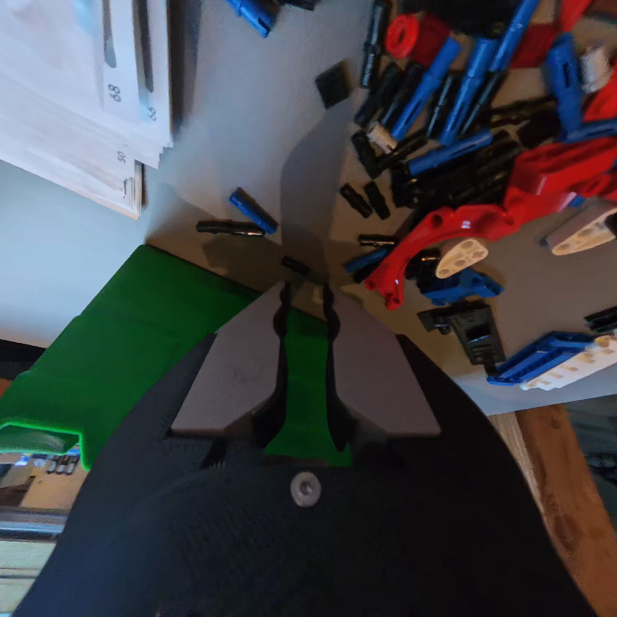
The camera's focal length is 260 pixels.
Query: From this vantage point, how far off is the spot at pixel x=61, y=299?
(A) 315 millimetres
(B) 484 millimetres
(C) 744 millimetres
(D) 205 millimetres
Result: D
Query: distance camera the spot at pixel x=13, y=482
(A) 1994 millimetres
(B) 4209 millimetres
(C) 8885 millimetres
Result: B
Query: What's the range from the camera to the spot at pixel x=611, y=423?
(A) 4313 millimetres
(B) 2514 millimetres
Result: B
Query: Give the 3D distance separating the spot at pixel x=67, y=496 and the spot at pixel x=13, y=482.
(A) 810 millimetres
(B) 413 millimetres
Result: A
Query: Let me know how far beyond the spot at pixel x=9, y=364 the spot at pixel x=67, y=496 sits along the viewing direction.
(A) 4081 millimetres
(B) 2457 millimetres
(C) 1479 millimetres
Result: A
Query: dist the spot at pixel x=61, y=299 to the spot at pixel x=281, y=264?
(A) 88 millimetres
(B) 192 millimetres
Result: B
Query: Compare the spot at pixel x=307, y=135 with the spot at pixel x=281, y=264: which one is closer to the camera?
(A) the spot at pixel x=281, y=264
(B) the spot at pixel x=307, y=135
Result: B
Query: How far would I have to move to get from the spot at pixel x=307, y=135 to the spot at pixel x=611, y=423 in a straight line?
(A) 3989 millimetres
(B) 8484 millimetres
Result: A
